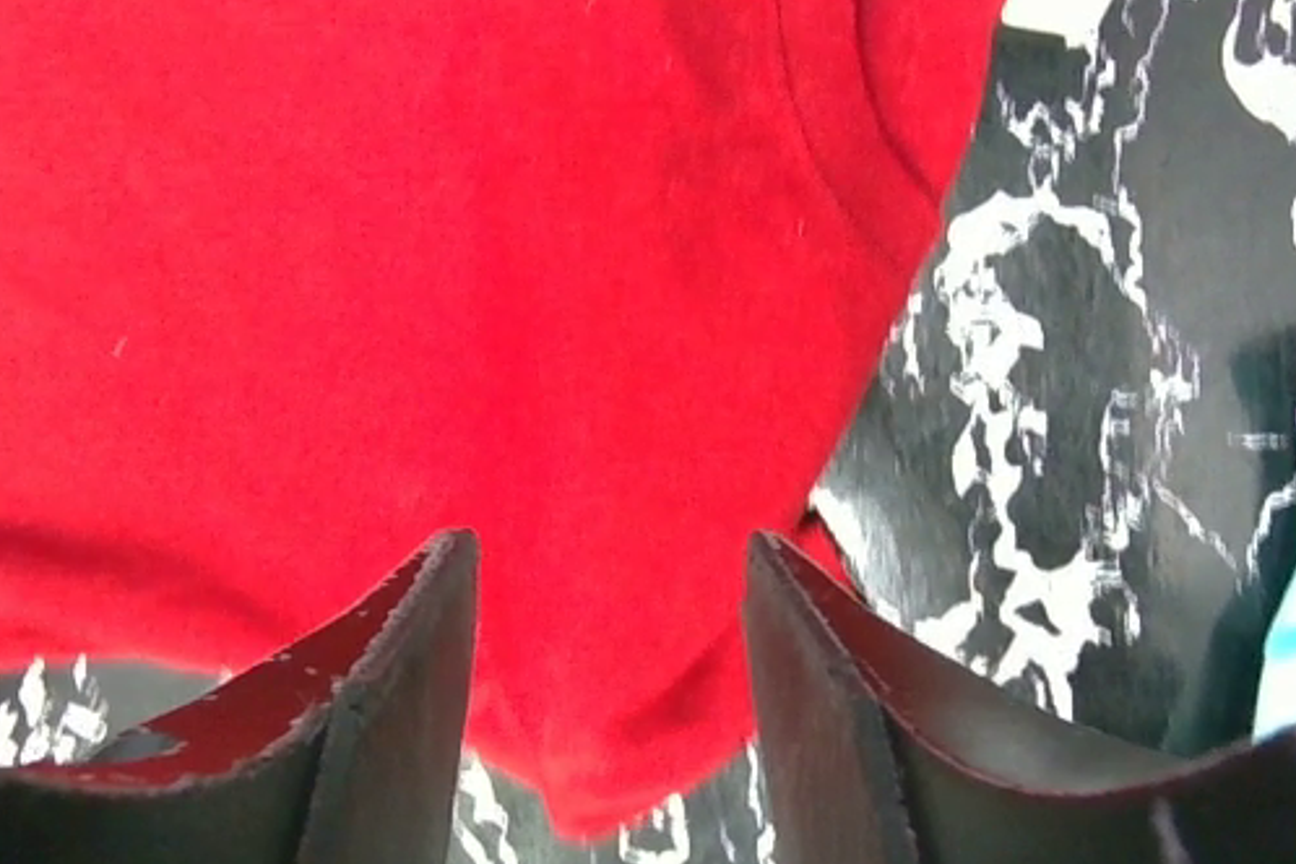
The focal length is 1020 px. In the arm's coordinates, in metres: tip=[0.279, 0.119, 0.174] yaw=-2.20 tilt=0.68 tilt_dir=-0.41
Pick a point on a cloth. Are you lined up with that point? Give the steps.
Cloth: pixel (297, 180)
Going straight down, the gripper lands at: (700, 378)
Gap right in the image ~ -0.121 m
Gap up in the image ~ 0.058 m
Image right, in the arm's axes = (cos(yaw), sin(yaw)) = (cos(-2.20), sin(-2.20)) = (-0.589, -0.808)
Image up, in the arm's axes = (-sin(yaw), cos(yaw)) = (0.808, -0.589)
Move = gap right * image right + gap up * image up = -0.121 * (-0.589, -0.808) + 0.058 * (0.808, -0.589) = (0.118, 0.064) m
Target = tip + move = (0.279, 0.119) + (0.118, 0.064) = (0.397, 0.183) m
Length of the move = sqrt(0.118**2 + 0.064**2) = 0.134 m
Lined up (within 0.02 m)? 0.134 >= 0.02, so no
